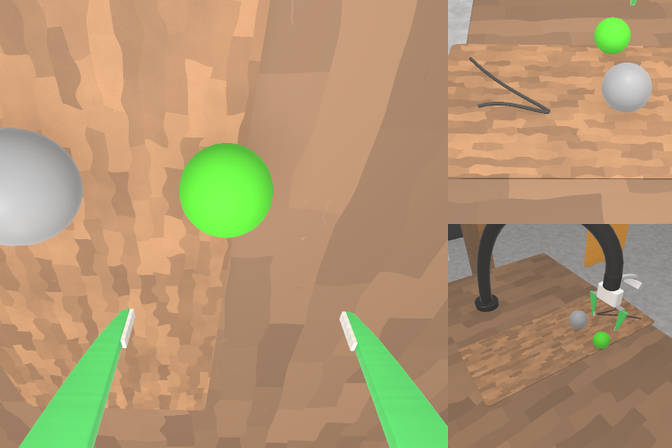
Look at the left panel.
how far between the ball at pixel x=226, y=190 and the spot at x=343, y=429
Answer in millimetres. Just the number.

551

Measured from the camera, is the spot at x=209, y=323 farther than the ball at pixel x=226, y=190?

Yes

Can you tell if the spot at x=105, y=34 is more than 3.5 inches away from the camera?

Yes

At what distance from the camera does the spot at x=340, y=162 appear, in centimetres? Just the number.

21.3

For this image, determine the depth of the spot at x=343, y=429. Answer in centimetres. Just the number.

52.5

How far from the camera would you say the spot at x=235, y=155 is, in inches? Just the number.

6.6

